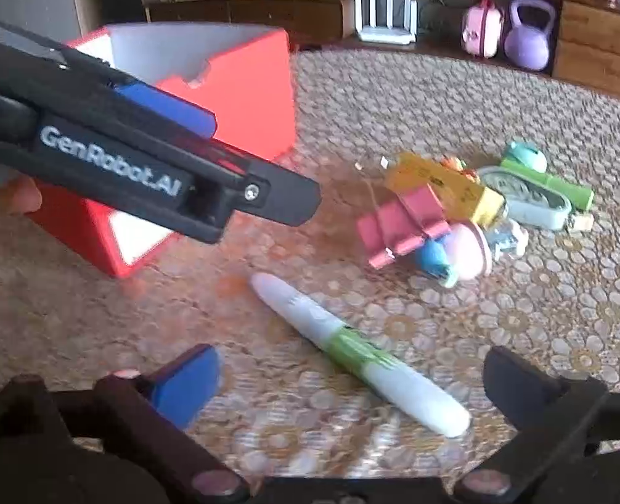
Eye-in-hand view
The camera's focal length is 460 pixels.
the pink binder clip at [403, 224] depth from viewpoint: 25.5 centimetres
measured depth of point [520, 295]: 25.2 centimetres
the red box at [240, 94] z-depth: 32.3 centimetres
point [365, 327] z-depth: 24.6 centimetres
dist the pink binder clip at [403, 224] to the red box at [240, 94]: 16.0 centimetres
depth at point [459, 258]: 24.8 centimetres
